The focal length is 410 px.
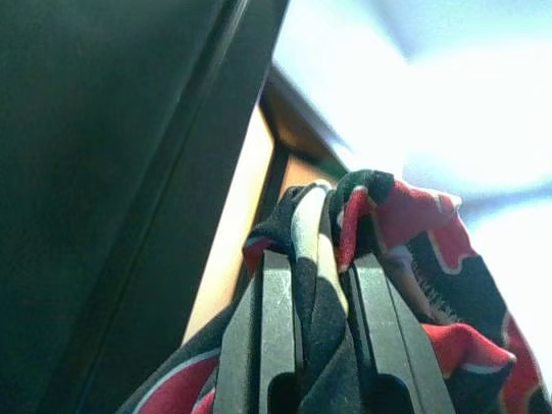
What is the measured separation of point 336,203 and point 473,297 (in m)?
0.049

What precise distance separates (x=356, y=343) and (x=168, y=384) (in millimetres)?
38

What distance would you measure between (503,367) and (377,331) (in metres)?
0.040

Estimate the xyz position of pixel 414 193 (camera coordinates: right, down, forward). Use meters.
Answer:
(0.040, -0.004, 0.121)

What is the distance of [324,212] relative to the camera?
108mm

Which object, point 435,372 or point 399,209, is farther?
point 399,209

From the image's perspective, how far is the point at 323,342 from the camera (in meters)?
0.077

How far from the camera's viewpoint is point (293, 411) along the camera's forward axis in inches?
2.82

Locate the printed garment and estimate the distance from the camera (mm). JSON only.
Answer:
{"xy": [404, 227], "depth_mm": 120}

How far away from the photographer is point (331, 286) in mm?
85

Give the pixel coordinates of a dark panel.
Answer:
[79,155]

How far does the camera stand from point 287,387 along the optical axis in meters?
0.071

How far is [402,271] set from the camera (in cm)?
11.7

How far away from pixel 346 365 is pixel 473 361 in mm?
39

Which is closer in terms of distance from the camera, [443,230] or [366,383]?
[366,383]

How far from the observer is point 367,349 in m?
0.075

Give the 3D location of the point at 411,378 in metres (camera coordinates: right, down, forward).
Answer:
(0.023, 0.029, 0.071)

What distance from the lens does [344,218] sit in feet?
0.350
